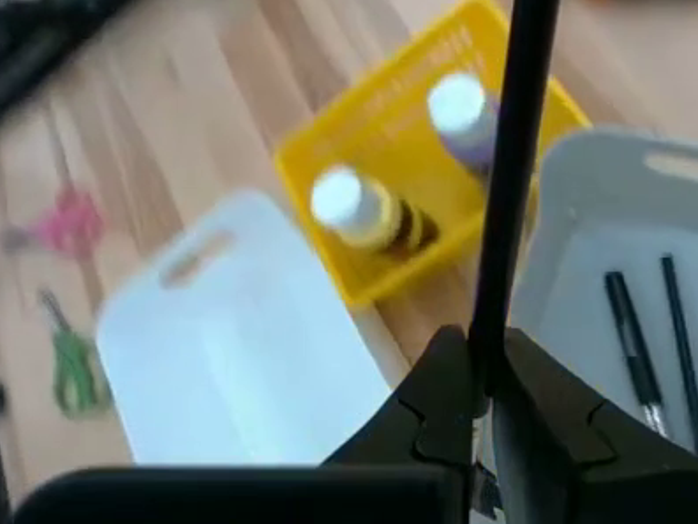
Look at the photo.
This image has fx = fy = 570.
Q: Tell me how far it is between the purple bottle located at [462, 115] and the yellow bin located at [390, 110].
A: It comes to 11 centimetres.
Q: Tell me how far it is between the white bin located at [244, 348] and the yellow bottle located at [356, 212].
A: It comes to 17 centimetres.
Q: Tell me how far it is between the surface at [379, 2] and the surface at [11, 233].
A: It comes to 39 centimetres.
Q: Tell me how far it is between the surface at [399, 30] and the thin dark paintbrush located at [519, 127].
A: It comes to 35 centimetres.
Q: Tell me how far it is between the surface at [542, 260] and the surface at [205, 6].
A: It comes to 37 centimetres.
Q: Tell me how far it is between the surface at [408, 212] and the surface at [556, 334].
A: It comes to 10 centimetres.
